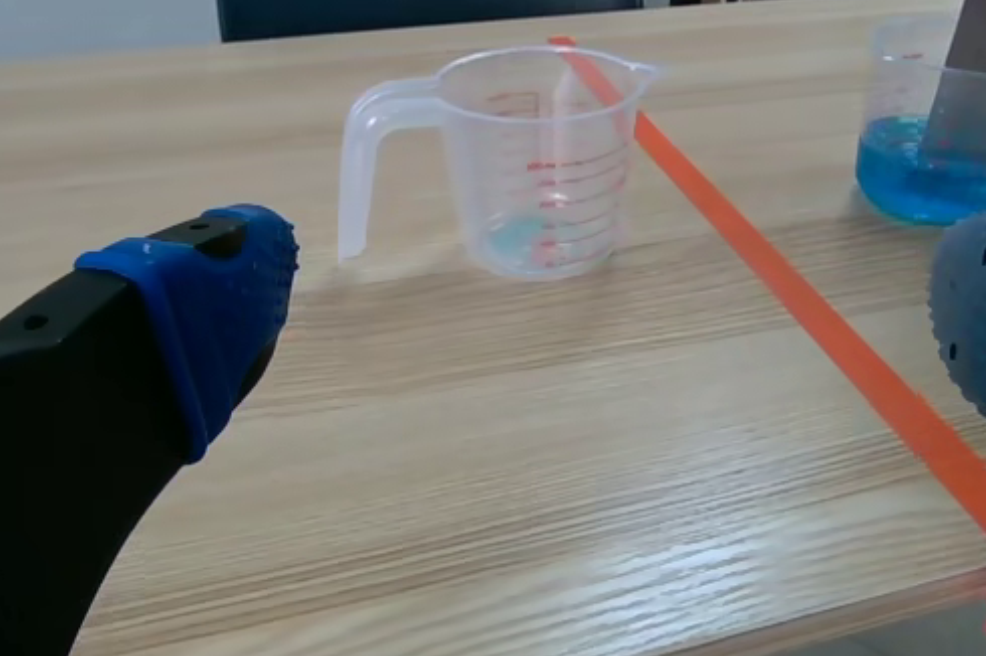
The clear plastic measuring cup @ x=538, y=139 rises nine centimetres from the table.
